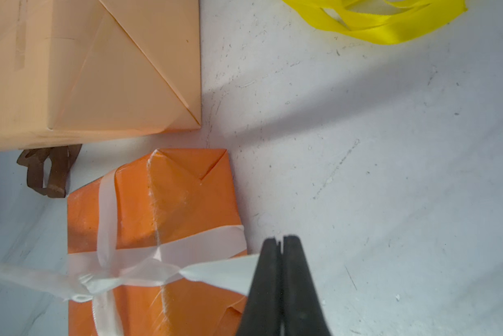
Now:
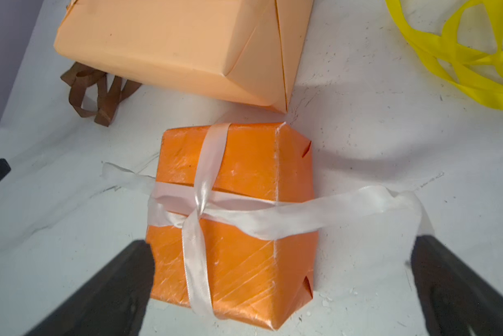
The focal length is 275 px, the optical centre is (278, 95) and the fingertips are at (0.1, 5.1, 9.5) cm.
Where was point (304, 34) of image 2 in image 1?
[195, 35]
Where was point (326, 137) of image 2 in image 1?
[241, 139]
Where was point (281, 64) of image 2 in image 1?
[163, 81]
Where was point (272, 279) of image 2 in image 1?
out of view
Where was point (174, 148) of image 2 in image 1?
[75, 212]
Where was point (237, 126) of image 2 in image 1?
[121, 169]
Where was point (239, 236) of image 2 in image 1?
[145, 290]
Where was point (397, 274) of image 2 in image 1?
[338, 273]
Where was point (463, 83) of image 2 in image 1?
[353, 28]
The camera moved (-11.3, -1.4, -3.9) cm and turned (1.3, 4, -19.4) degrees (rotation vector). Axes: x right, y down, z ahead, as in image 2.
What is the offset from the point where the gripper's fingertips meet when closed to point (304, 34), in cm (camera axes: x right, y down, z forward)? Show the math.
In image 1: (195, 35)
Lens distortion: small
Corrected for the turn = (195, 35) rotated by (-1.3, -4, 19.4) degrees = (199, 12)
Shift in x = 199 - 304 = -105 px
Pixels from centre = 199 - 278 = -79 px
Depth = (focal length * move right - pixels from centre * move ahead) / shift = (275 * (-11.3) - (-79) * (-3.9)) / (-105) = (-3107.5 - 308.1) / (-105) = -3415.6 / (-105) = 32.5 cm
Right of the camera: about 3.0 cm
Down from the camera: about -6.8 cm
From the fingertips = (right, down, depth) - fingertips = (3.0, -6.8, 32.5) - (0.1, 5.1, 9.5) = (2.9, -11.9, 23.0) cm
Between the fingers? no
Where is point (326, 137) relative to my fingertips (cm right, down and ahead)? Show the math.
In image 1: (241, 139)
Lens distortion: small
Corrected for the turn = (241, 139) rotated by (-1.3, -4, 19.4) degrees = (208, 128)
Shift in x = 208 - 326 = -118 px
Pixels from centre = 208 - 278 = -70 px
Depth = (focal length * move right - pixels from centre * move ahead) / shift = (275 * (-11.3) - (-70) * (-3.9)) / (-118) = (-3107.5 - 273) / (-118) = -3380.5 / (-118) = 28.6 cm
Right of the camera: about 4.9 cm
Down from the camera: about 4.0 cm
From the fingertips = (right, down, depth) - fingertips = (4.9, 4.0, 28.6) - (0.1, 5.1, 9.5) = (4.8, -1.1, 19.1) cm
Between the fingers? no
